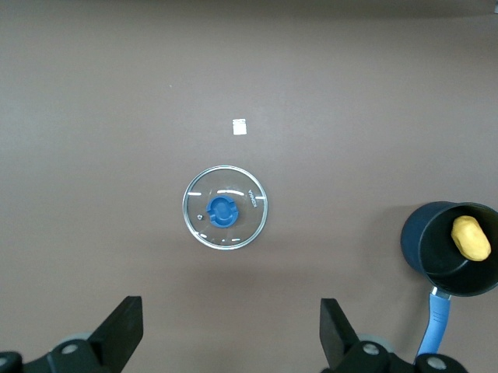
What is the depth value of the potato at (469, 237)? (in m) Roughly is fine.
0.55 metres.

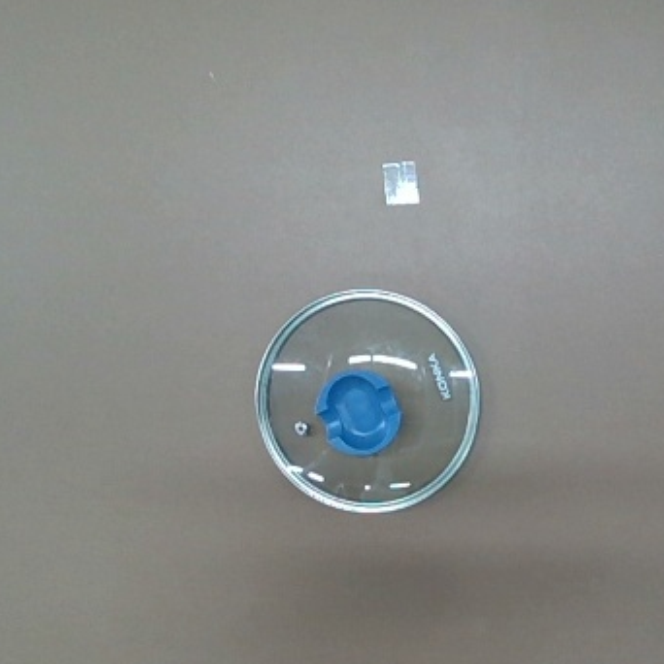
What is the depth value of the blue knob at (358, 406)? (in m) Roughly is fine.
0.53 metres.

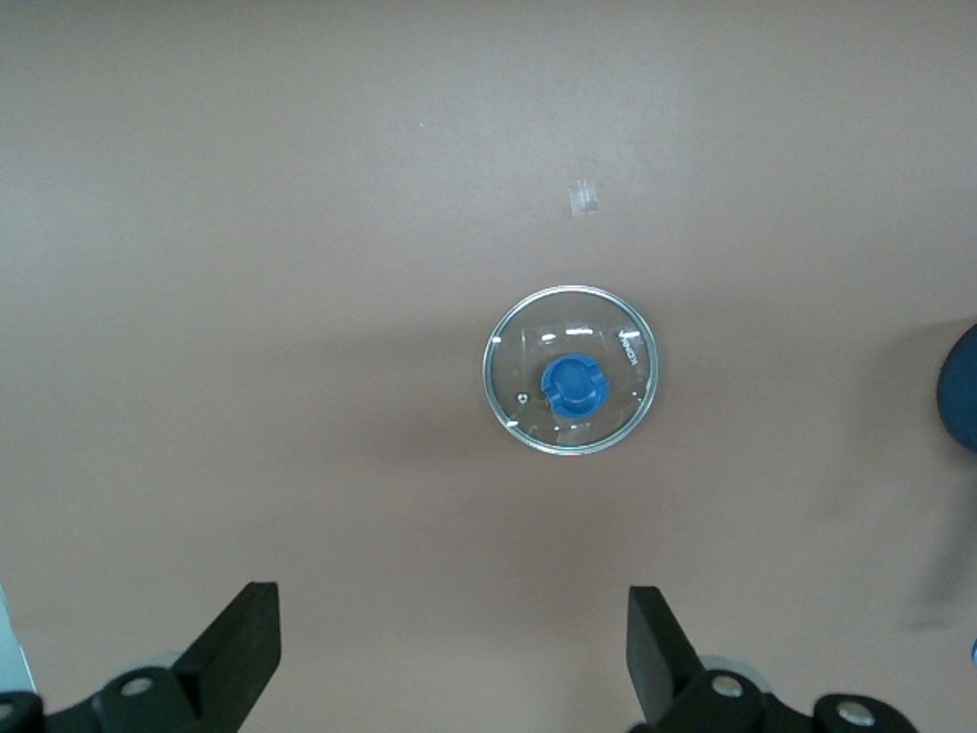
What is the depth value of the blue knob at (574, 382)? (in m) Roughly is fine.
0.54 metres.

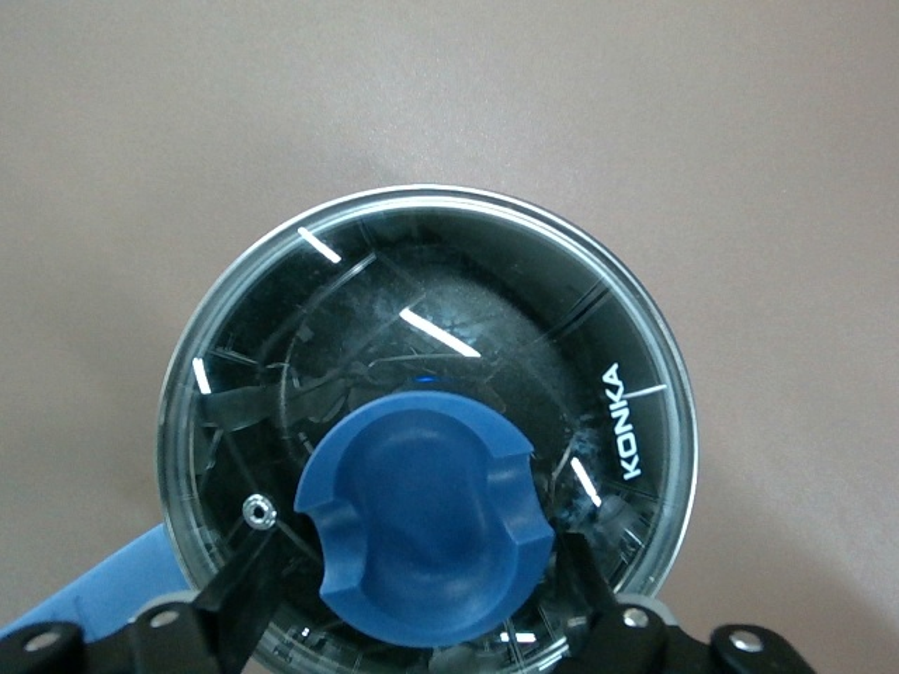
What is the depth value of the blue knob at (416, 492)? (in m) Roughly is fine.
0.13 metres.

